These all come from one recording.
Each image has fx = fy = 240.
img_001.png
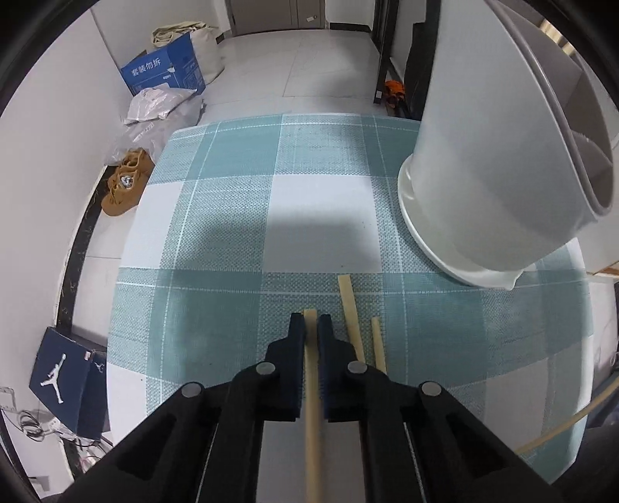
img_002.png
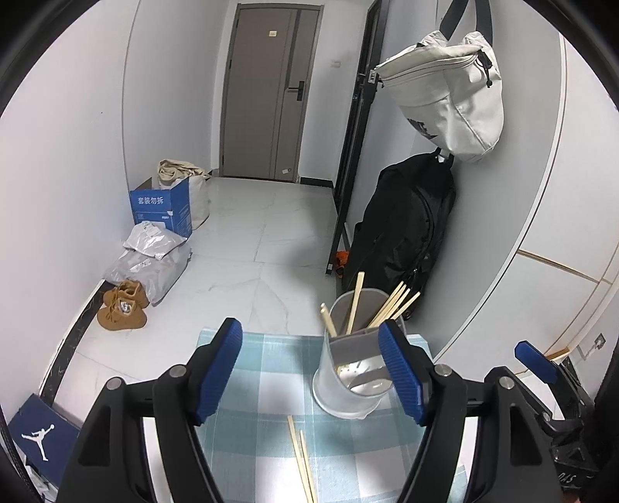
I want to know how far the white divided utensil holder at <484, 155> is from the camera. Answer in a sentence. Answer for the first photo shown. The distance between the camera and the white divided utensil holder at <484, 155> comes out to 2.4 in.
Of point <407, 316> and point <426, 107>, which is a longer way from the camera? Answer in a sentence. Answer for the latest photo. Of the pair point <407, 316> and point <426, 107>, the one farther out is point <407, 316>.
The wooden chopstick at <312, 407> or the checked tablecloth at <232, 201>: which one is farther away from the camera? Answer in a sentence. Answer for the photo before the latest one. Of the wooden chopstick at <312, 407> and the checked tablecloth at <232, 201>, the one sitting further away is the checked tablecloth.
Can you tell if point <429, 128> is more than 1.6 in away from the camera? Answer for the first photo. Yep
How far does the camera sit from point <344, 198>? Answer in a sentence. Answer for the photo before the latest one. The depth at point <344, 198> is 6.1 in.
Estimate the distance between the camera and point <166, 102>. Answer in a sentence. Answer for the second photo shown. The estimated depth of point <166, 102> from the camera is 42.7 in.
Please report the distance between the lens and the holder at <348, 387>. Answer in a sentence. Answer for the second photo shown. The holder at <348, 387> is at a depth of 10.0 in.
